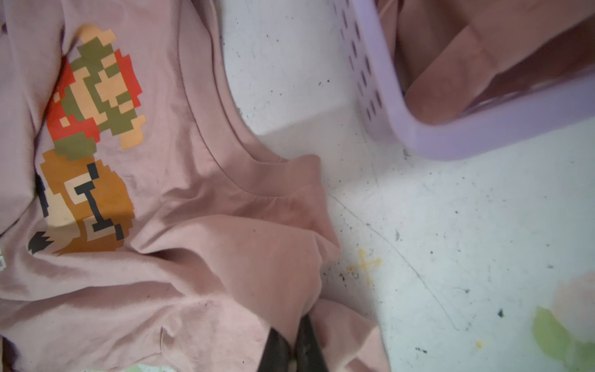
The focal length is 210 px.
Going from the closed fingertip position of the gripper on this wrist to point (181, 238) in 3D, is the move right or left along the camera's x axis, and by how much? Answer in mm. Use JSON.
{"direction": "left", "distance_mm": 78}

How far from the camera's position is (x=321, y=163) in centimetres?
15.4

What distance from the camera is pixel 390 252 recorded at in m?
0.153

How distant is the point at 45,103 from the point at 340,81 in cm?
24.6

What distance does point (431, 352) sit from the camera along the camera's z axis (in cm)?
15.7

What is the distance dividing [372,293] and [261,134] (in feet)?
0.466

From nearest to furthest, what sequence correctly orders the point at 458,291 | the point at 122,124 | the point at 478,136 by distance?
the point at 478,136
the point at 458,291
the point at 122,124

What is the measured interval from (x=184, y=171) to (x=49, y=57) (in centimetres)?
13.8

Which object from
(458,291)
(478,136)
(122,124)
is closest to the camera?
(478,136)

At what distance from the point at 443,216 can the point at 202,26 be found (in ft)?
0.706

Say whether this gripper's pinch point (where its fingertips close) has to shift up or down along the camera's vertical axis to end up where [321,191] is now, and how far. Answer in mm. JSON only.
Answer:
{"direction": "up", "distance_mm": 54}

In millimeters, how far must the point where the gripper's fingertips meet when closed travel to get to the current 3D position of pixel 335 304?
76

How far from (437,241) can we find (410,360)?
0.091 m

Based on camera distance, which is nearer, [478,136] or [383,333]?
[478,136]

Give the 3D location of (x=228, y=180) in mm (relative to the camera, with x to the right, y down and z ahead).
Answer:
(-50, -12, 165)

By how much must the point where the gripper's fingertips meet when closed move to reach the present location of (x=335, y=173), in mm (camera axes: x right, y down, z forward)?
(33, -66, 59)

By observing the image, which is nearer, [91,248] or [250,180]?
[250,180]

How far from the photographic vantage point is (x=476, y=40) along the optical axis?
0.237ft

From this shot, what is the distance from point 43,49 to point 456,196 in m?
0.326

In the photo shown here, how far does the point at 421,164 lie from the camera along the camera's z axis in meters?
0.142

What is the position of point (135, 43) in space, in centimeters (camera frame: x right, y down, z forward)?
(-12.1, -11.1, 16.1)

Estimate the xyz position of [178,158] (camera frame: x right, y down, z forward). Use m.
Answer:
(-0.090, -0.028, 0.164)

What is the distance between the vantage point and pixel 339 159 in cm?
15.1

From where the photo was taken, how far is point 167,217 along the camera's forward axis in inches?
6.59

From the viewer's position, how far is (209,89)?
158 millimetres

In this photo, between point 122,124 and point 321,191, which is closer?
point 321,191

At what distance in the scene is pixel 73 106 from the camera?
0.178 meters
